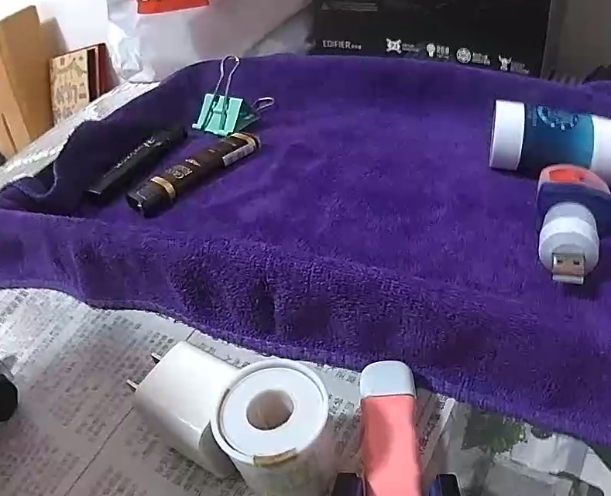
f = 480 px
Q: Range to the spot at pixel (179, 494), in inches? No need to be exact. Answer in JSON.
A: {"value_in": 5}
Q: Between the spot at pixel (597, 454) and the spot at pixel (69, 60), which is nearer the lens? Answer in JSON.
A: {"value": "spot at pixel (597, 454)"}
Q: i need the depth for the spot at pixel (390, 108)
(Unit: inches) No need to be exact. Answer in JSON.
A: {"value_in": 12}
Q: Estimate the camera's range to the spot at pixel (83, 186). (Unit: inches) No need to be exact. Answer in JSON.
A: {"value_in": 10}
Q: The spot at pixel (6, 426) vs the spot at pixel (69, 87): is the first one farther from the camera? Answer in JSON.
A: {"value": false}
Q: Q: distance between the spot at pixel (69, 60) and the spot at pixel (390, 108), in inches? No need to be exact. Answer in JSON.
A: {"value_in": 29}
